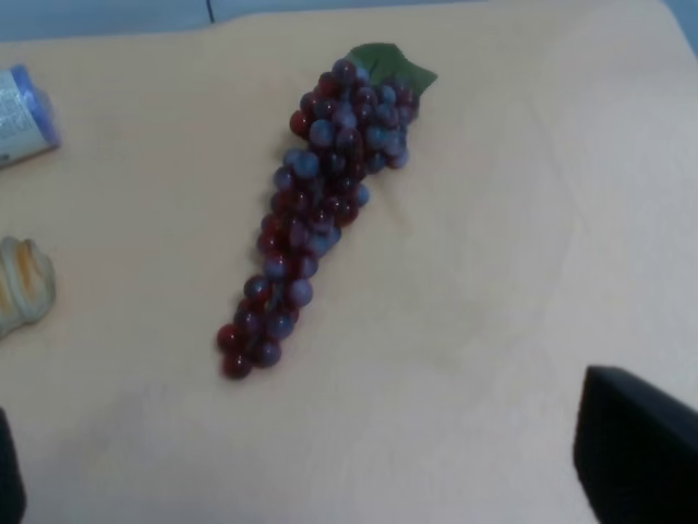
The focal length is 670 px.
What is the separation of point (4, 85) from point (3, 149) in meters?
0.045

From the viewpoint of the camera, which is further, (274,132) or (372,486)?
(274,132)

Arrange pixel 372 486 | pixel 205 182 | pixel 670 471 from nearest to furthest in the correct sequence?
pixel 670 471
pixel 372 486
pixel 205 182

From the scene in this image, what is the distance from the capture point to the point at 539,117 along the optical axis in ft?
1.658

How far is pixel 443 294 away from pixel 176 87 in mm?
294

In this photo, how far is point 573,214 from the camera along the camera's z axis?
45.2 cm

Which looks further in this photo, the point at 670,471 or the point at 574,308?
the point at 574,308

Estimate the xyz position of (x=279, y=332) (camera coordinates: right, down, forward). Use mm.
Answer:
(-46, 34, 403)

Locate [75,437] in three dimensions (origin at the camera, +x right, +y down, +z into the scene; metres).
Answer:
(-0.160, 0.092, 0.387)

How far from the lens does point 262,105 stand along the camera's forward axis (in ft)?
1.763

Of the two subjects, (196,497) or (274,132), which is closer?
(196,497)

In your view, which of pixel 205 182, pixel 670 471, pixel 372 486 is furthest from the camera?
pixel 205 182

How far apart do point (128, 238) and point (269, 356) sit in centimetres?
15.0

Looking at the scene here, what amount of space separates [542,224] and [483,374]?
12.1 cm

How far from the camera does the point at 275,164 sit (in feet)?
1.642

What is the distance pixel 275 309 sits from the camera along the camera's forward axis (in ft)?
1.357

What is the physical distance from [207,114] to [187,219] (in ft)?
0.353

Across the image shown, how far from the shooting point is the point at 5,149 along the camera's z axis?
490 mm

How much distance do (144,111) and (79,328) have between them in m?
0.199

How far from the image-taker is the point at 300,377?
0.399 metres

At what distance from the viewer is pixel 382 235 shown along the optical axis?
0.456 metres

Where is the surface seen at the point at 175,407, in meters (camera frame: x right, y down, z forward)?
(-0.106, 0.077, 0.394)

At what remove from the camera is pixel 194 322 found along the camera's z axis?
0.428 metres
